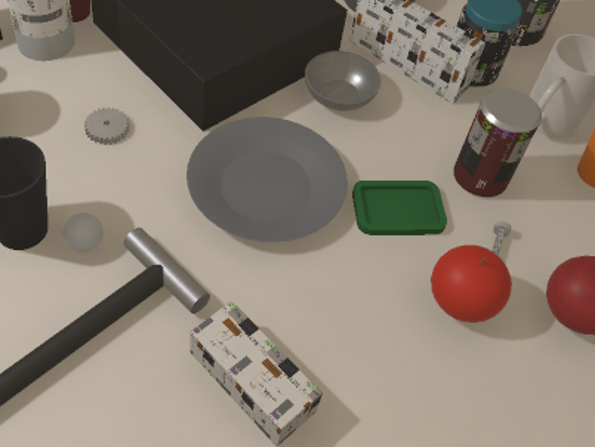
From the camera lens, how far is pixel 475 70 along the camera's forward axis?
3.340 ft

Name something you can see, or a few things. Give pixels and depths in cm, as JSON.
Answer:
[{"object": "can", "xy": [496, 142], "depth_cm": 85.8}]

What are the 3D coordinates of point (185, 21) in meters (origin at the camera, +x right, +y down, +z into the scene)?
(-0.138, -0.250, 0.939)

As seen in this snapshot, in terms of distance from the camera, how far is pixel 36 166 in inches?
31.07

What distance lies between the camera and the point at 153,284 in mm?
790

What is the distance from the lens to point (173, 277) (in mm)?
793

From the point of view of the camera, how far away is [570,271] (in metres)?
0.806

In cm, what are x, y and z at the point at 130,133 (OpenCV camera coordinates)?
(-20.5, -11.0, 93.4)

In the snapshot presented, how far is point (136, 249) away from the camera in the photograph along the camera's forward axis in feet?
2.665

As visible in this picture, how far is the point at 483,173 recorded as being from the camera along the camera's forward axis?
90.0 centimetres

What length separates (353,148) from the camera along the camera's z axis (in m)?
0.960
